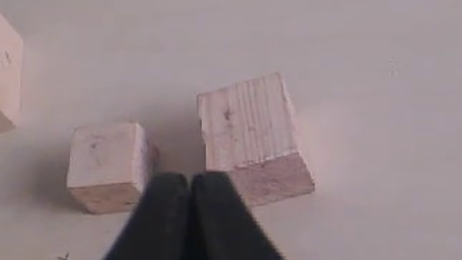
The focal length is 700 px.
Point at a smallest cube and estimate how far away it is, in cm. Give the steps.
Pixel: (112, 160)
Edges: (112, 125), (112, 212)
Size in the image = 212 - 125 = 87 px
True size ≈ 5.1 cm
Depth = focal length × true size / size in the image = 700 × 5.1 / 87 = 41.0 cm
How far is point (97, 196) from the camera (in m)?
0.403
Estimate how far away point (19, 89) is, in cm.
50.8
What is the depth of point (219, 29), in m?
0.477
